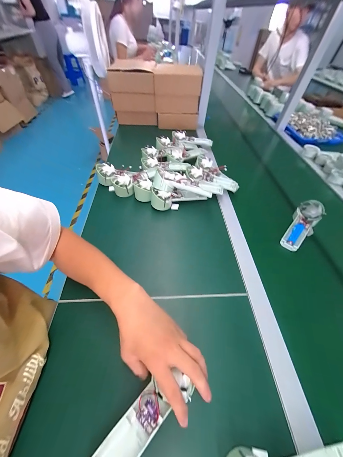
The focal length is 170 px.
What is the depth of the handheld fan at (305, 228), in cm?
48.1
